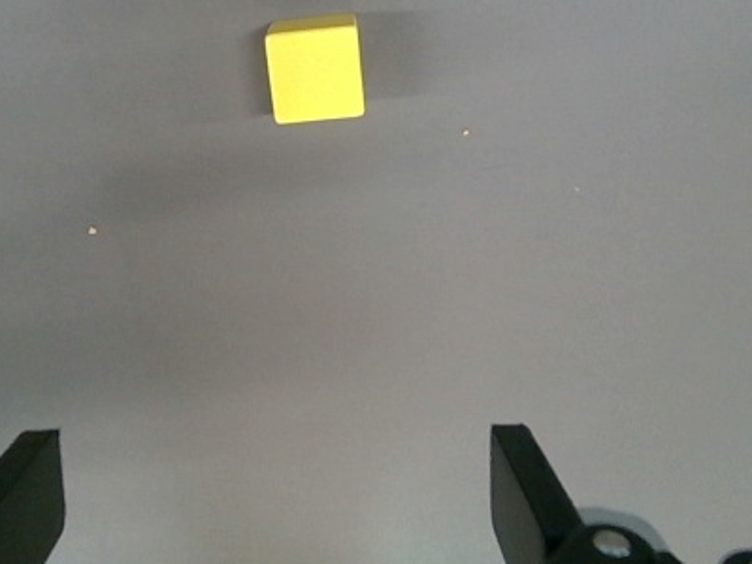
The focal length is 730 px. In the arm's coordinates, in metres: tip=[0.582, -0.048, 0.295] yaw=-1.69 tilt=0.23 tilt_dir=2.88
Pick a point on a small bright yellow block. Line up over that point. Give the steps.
Small bright yellow block: at (313, 59)
Where the gripper would land: (317, 108)
Gap right in the picture ≈ 0.000 m
Gap up in the picture ≈ 0.039 m
Picture right, in the arm's axes = (cos(yaw), sin(yaw)) = (cos(-1.69), sin(-1.69)) = (-0.119, -0.993)
Picture up, in the arm's axes = (-sin(yaw), cos(yaw)) = (0.993, -0.119)
Move = gap right × picture right + gap up × picture up = 0.000 × (-0.119, -0.993) + 0.039 × (0.993, -0.119) = (0.039, -0.005) m
Goal = tip + move = (0.582, -0.048) + (0.039, -0.005) = (0.621, -0.053) m
Length of the move = √(0.039² + (-0.005)²) = 0.039 m
Lined up before the move (within 0.02 m)? 0.039 ≥ 0.02, so no
